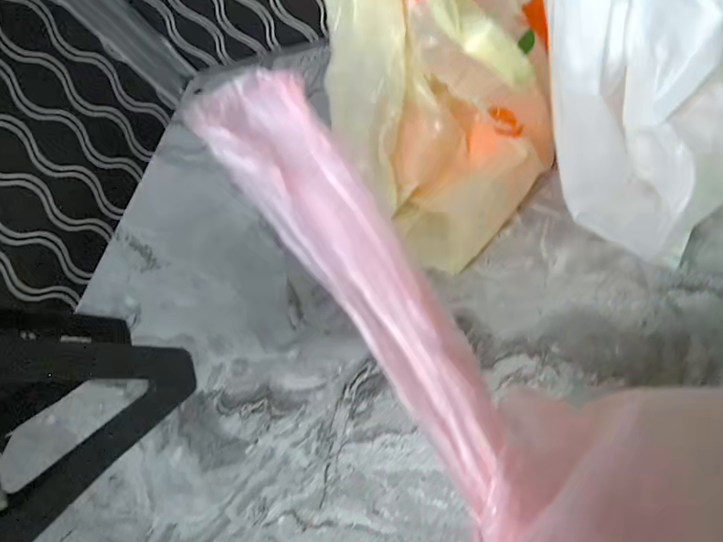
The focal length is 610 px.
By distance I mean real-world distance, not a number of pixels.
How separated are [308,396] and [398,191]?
6.19 inches

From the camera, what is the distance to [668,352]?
0.327 m

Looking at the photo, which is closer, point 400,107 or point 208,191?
point 400,107

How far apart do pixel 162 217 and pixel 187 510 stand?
31.7cm

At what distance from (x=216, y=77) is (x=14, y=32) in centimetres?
19.4

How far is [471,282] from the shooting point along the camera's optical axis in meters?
0.434

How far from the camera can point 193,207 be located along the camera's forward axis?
686 millimetres

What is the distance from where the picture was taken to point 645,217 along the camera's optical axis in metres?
0.322

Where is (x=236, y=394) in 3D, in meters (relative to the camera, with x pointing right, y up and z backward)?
(-0.089, -0.090, -0.513)

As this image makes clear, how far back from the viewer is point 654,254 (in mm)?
322

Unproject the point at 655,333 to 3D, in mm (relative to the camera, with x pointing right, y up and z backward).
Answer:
(176, -35, -337)

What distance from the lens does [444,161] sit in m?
0.414

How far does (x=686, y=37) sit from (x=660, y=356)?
0.165 m

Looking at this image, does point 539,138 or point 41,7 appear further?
point 41,7

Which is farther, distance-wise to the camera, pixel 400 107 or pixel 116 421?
pixel 400 107

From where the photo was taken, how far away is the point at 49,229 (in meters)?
0.772

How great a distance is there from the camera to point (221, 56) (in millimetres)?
837

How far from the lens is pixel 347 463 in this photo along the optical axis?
42.1 cm

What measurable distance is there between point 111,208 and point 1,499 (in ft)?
2.180

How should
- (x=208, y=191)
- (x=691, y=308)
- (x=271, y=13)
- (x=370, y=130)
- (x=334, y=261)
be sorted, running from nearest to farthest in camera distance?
1. (x=334, y=261)
2. (x=691, y=308)
3. (x=370, y=130)
4. (x=208, y=191)
5. (x=271, y=13)

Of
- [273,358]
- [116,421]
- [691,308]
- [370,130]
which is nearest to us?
[116,421]

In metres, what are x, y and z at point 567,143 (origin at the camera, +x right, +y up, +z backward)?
(0.114, 0.066, -0.323)

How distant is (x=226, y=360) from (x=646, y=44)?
1.298 feet
